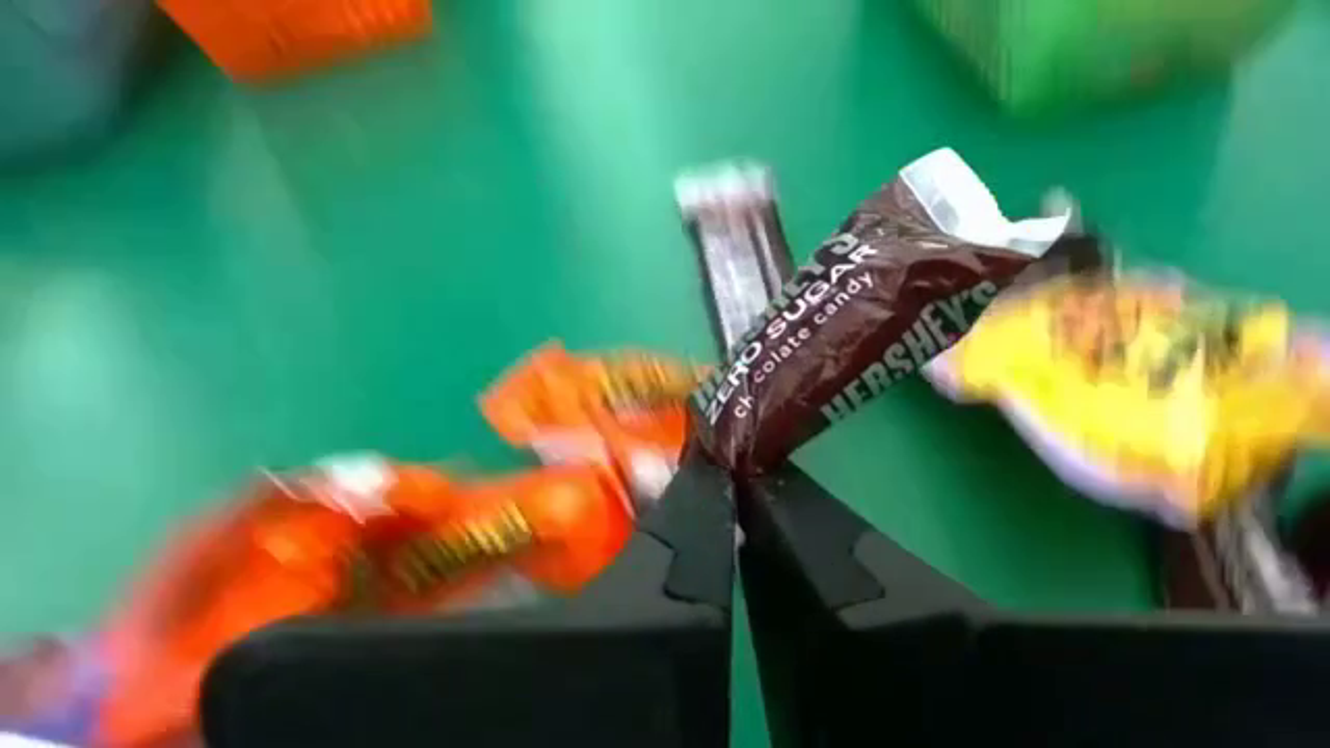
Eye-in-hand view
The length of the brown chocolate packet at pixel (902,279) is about 0.054 m.
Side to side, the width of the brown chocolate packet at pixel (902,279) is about 0.022 m.
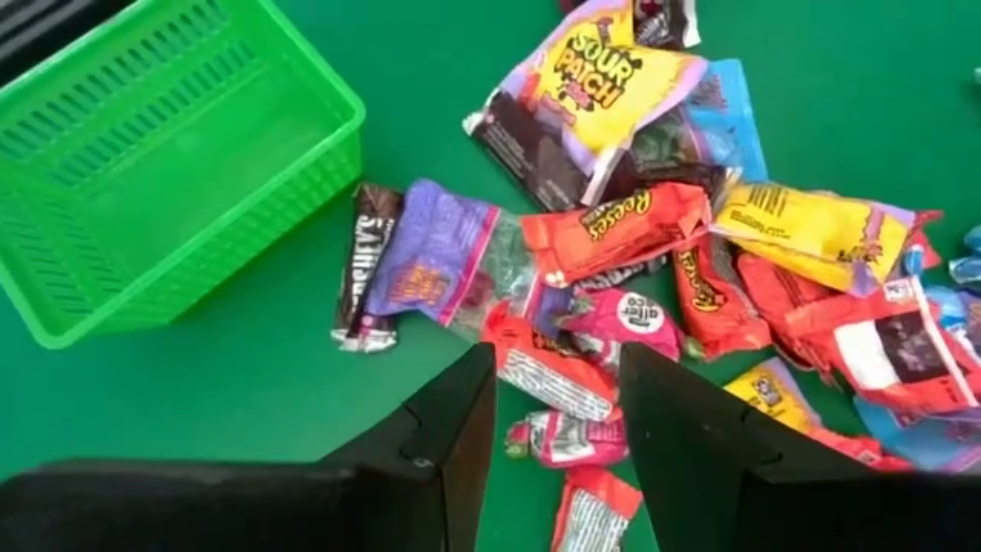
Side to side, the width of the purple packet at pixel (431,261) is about 0.042 m.
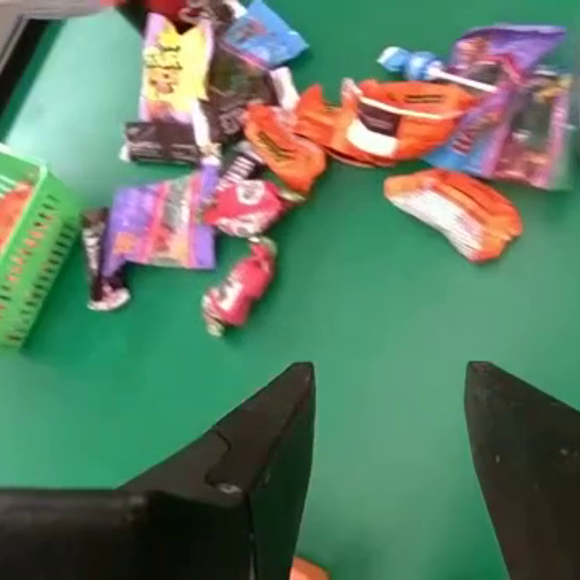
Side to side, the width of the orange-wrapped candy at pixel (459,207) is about 0.034 m.
